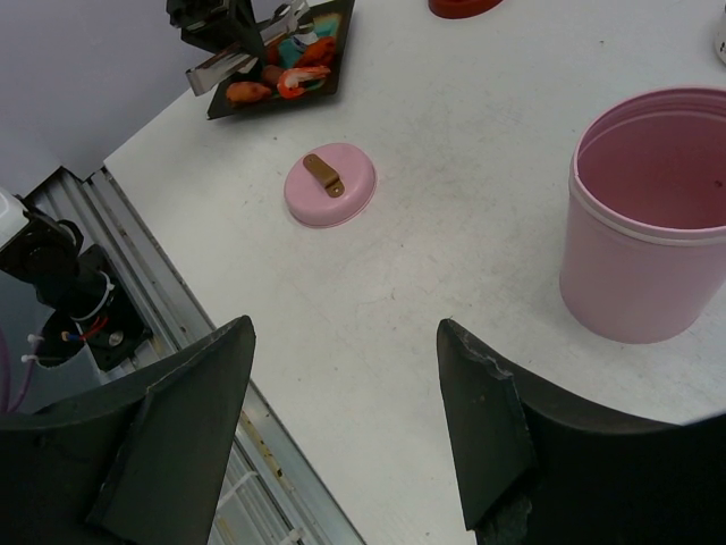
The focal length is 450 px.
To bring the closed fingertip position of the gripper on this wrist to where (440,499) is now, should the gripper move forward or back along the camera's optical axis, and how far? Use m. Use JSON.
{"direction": "forward", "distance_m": 0.188}

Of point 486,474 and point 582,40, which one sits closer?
point 486,474

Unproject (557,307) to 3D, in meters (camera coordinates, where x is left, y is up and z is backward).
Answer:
(-0.165, -0.024, -0.376)

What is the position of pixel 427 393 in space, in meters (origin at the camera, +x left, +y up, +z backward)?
(-0.054, -0.097, -0.378)

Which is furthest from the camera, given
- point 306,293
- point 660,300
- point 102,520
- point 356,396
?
point 306,293

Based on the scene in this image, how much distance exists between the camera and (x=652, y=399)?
323mm

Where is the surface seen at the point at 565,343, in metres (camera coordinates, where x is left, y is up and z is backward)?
(-0.165, -0.052, -0.361)

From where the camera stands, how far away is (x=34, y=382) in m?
0.533

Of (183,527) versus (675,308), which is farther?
(675,308)

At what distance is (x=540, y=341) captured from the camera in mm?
368

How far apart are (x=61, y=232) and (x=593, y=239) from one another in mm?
504

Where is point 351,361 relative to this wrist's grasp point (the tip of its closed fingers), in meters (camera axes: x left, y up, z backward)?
(0.005, -0.060, -0.265)

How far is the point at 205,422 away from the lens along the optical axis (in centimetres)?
10.7

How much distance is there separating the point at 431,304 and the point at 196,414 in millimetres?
330

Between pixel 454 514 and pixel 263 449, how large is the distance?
178 millimetres

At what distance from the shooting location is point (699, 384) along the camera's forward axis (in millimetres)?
318

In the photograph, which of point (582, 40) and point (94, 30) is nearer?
point (582, 40)

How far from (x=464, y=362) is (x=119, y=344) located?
19.79 inches

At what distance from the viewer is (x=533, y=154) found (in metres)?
0.456

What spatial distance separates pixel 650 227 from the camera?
224 mm

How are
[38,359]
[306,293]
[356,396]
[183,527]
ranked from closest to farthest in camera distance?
[183,527] → [356,396] → [306,293] → [38,359]

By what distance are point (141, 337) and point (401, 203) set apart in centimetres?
33.2

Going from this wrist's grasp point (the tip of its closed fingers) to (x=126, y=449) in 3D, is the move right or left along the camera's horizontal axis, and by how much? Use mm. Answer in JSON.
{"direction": "left", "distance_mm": 32}

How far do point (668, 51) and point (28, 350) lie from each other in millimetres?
828

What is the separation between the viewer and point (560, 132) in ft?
1.502

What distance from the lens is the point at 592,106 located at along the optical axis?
461 mm

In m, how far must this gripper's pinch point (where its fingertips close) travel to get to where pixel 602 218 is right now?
0.176
